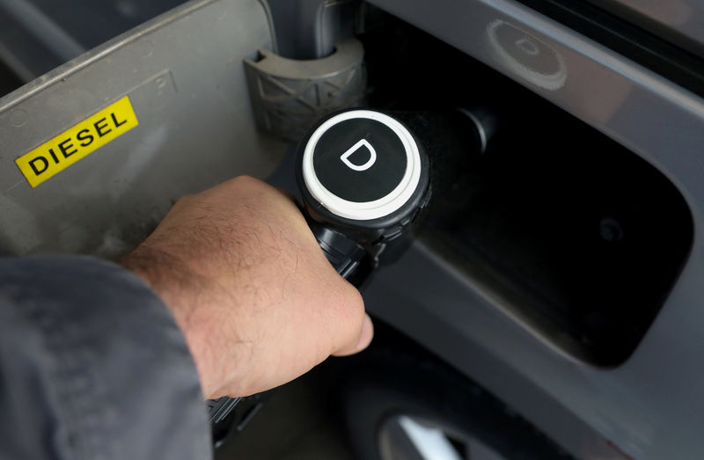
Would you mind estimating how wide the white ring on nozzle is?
2.7 inches.

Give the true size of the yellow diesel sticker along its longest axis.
2.9 inches.

